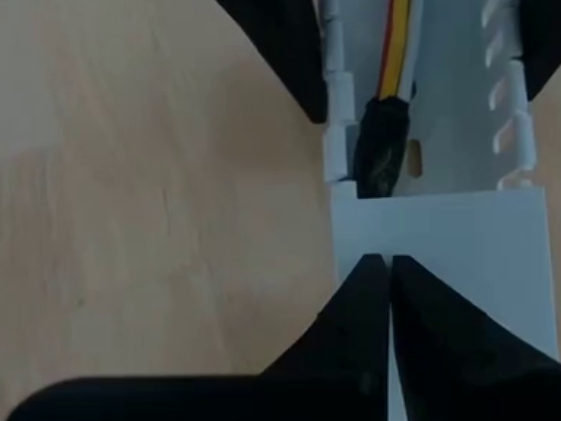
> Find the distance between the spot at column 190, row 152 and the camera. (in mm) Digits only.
170
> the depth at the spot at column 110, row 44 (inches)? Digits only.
7.1
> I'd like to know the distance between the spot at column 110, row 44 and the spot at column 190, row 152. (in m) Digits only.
0.053
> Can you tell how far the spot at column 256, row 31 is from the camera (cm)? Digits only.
10.4
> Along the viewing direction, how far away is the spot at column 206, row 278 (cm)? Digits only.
16.3
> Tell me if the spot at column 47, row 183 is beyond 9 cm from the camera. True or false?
true
